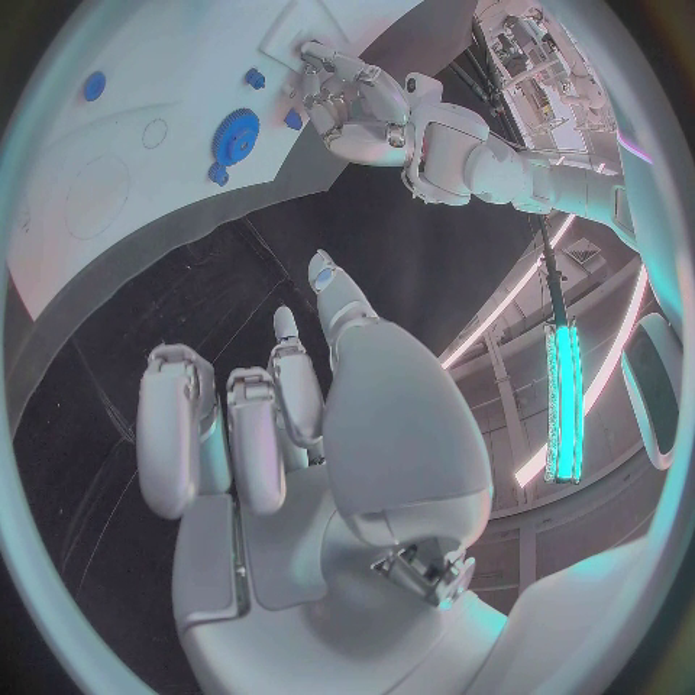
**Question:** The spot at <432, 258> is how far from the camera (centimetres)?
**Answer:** 101.7

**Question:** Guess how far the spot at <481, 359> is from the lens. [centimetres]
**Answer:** 257.3

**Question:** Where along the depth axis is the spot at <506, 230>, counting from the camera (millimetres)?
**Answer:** 914

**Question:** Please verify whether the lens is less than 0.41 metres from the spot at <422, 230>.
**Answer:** No

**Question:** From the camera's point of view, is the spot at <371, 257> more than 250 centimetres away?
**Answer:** No

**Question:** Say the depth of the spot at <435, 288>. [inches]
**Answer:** 43.8

